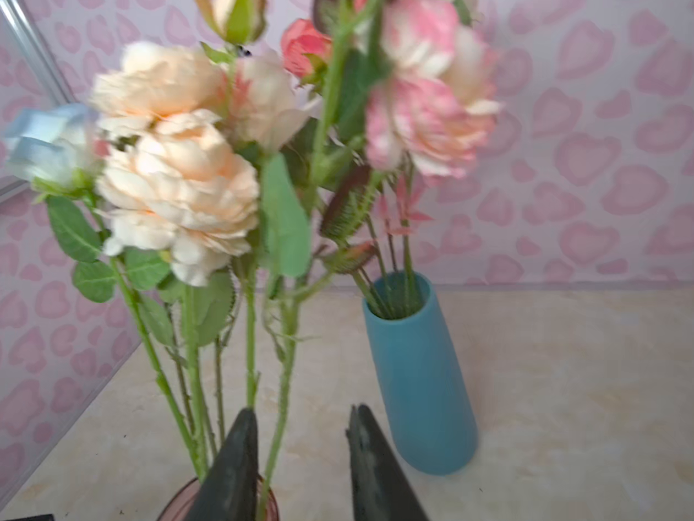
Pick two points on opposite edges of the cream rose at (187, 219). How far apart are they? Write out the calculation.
True size ≈ 6.7 cm
Edge pixels: (133, 146), (221, 266)
Size in the image = √((221 − 133)² + (266 − 146)²) = 149 px
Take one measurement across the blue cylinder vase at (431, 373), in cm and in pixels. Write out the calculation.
True size ≈ 8.3 cm
Edge pixels: (380, 388), (459, 365)
Size in the image = √((459 − 380)² + (388 − 365)²) = 82 px
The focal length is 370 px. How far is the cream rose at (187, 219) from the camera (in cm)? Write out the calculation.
Distance = focal length × true size ÷ size in the image = 370 × 6.7 ÷ 149 = 16.6 cm
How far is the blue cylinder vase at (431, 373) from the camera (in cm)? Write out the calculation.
Distance = focal length × true size ÷ size in the image = 370 × 8.3 ÷ 82 = 37.5 cm
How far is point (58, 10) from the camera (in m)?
0.704
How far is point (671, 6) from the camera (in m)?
0.408
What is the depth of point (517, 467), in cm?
40.0
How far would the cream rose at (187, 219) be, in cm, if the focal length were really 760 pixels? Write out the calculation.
Distance = focal length × true size ÷ size in the image = 760 × 6.7 ÷ 149 = 34.2 cm
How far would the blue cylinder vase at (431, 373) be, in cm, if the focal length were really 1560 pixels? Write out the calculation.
Distance = focal length × true size ÷ size in the image = 1560 × 8.3 ÷ 82 = 157.9 cm
